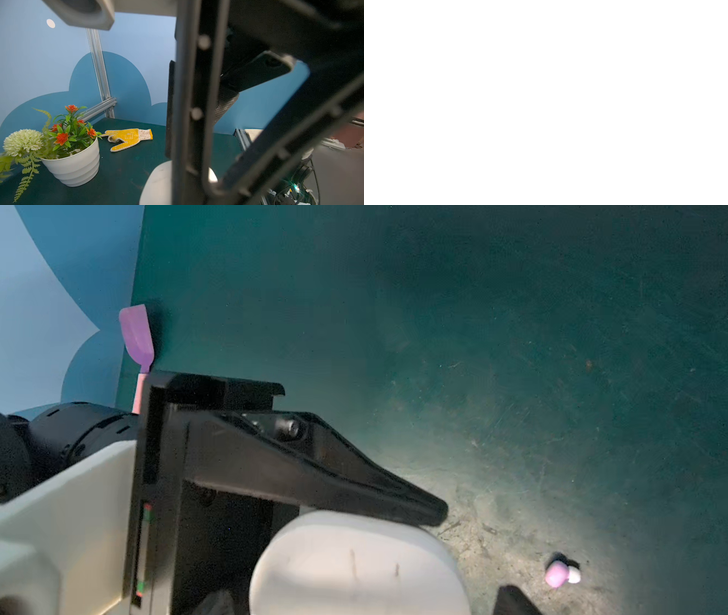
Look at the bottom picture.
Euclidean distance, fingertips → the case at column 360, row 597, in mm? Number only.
4
